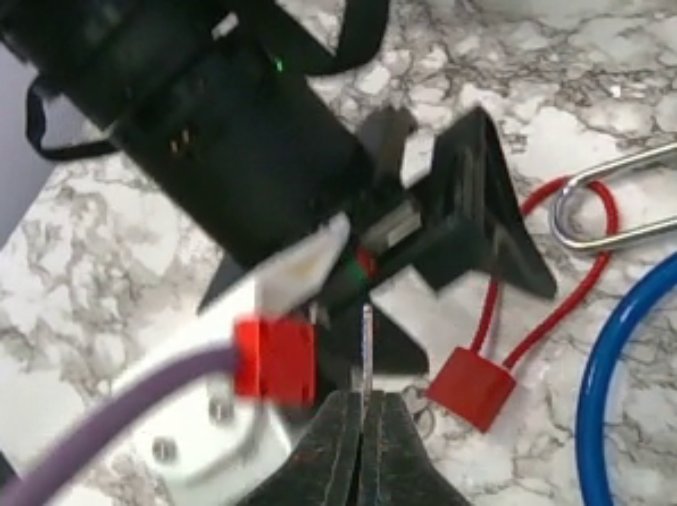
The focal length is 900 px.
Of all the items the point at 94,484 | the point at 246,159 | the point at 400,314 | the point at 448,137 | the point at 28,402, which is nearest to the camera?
the point at 246,159

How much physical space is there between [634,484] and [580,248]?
0.12 m

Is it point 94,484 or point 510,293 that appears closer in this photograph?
point 510,293

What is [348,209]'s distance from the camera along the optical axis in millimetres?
256

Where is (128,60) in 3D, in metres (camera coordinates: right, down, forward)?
(-0.056, -0.052, 0.248)

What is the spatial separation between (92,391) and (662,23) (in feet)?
1.43

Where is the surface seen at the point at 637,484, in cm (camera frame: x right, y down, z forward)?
(12.7, 9.9, 36.8)

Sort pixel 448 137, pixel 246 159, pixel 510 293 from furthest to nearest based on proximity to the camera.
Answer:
pixel 510 293 → pixel 448 137 → pixel 246 159

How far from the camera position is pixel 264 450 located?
20.3cm

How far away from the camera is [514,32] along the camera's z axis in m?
0.52

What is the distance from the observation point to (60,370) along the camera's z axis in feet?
2.16

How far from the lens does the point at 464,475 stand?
42.1 centimetres

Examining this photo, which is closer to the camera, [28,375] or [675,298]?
[675,298]

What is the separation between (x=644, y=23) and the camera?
18.47 inches

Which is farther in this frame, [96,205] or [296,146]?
[96,205]

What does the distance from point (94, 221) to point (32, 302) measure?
8.2 centimetres

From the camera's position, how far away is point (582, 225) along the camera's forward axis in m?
0.44

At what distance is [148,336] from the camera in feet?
2.01

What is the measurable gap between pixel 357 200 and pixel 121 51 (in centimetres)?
7.5

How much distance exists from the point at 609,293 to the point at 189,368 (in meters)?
0.27

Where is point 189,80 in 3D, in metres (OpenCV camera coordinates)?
(-0.041, -0.047, 0.253)

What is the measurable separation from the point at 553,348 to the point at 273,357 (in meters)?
0.25

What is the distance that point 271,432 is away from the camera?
0.20 meters
